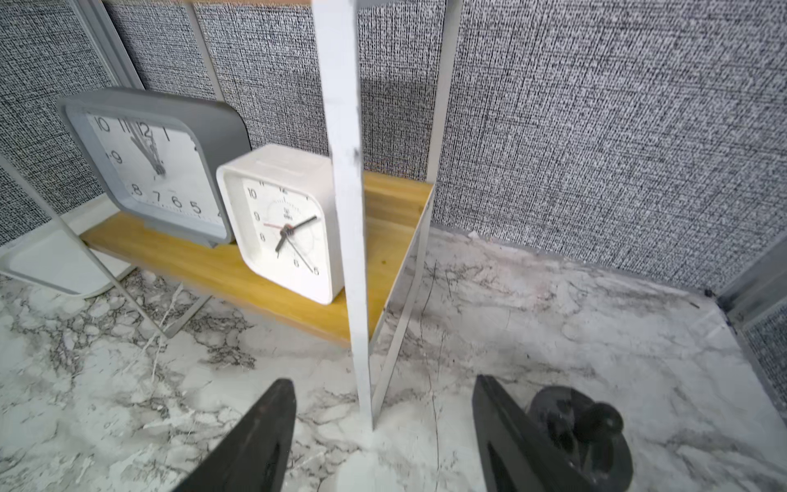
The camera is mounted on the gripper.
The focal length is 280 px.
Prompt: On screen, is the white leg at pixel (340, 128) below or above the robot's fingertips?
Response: above

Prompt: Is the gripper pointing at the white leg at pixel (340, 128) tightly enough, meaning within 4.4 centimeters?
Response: no

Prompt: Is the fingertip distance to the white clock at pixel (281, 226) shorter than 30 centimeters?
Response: yes

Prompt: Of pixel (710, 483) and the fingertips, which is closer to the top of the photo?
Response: the fingertips

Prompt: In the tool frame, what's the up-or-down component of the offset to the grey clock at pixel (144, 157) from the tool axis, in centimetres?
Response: 4.4 centimeters up

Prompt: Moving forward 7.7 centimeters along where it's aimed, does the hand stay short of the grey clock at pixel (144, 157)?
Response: yes

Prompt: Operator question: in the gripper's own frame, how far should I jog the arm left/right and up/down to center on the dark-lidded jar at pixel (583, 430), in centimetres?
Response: 12.8 centimeters right, 9.4 centimeters down

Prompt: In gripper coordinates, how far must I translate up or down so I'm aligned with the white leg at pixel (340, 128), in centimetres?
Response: 7.9 centimeters up

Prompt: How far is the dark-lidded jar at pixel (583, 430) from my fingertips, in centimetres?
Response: 16.5 centimeters

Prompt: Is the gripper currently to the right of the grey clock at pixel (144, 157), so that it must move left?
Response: yes

